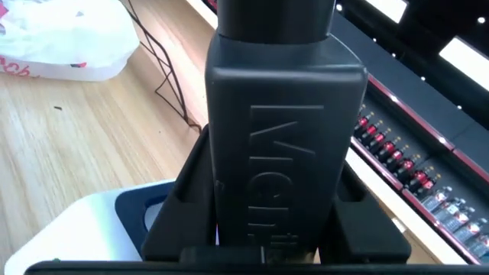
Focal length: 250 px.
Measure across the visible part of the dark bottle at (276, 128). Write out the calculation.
True size: about 3.5 cm
Edge pixels: (209, 128), (352, 128)
Apparent size = 352 - 209 = 143 px
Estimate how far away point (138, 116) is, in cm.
34.7
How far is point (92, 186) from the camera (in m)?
0.199
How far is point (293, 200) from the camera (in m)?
0.074
